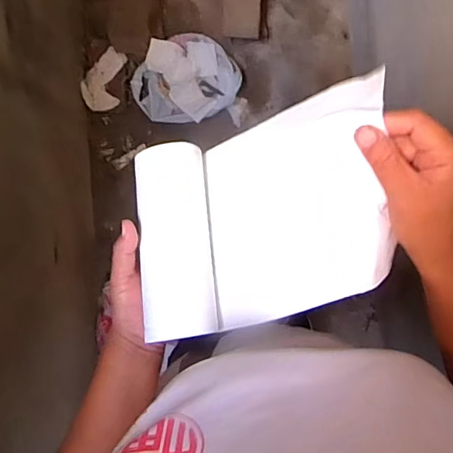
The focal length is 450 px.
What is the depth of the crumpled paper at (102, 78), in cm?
149.1
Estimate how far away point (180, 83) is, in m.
1.432
